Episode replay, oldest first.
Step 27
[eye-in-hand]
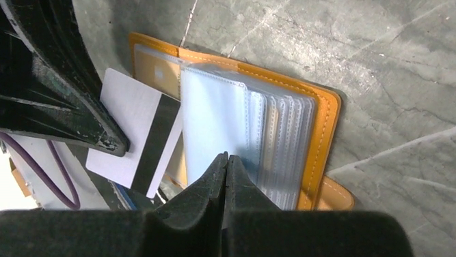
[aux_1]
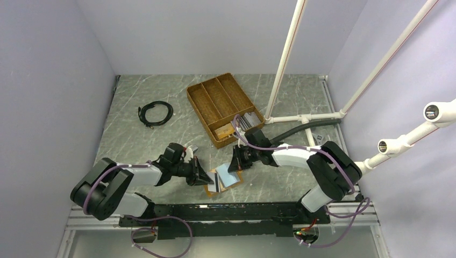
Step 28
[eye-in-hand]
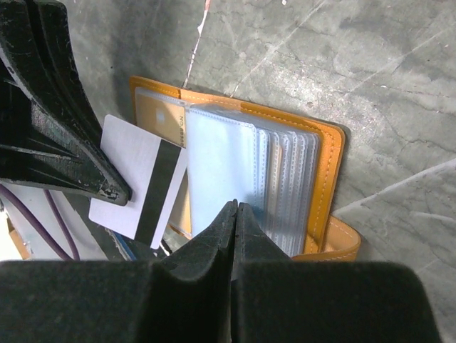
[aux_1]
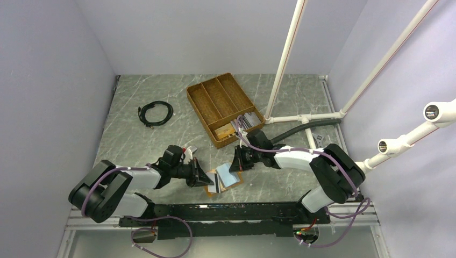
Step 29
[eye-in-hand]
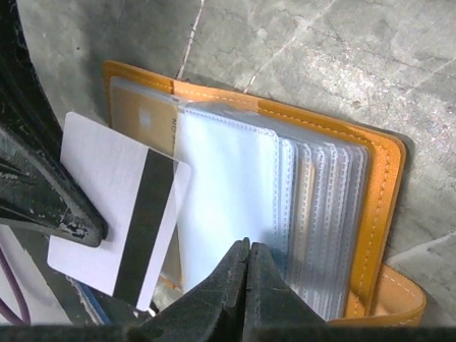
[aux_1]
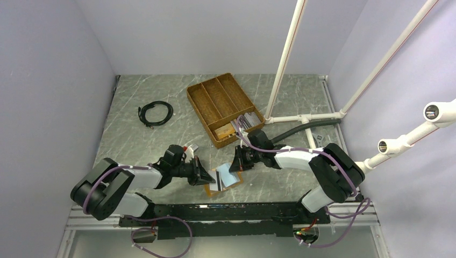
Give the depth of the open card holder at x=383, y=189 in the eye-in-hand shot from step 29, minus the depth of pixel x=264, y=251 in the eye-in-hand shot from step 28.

4.4cm

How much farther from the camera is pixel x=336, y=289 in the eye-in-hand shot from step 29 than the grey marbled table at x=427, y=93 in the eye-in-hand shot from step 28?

4.2cm

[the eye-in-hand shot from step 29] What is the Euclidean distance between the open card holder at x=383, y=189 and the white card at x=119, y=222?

11.3cm

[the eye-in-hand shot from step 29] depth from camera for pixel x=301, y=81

14.9cm

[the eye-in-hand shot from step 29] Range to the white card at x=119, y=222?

19.2cm

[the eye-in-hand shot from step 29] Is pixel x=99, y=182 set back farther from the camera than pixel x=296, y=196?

Yes

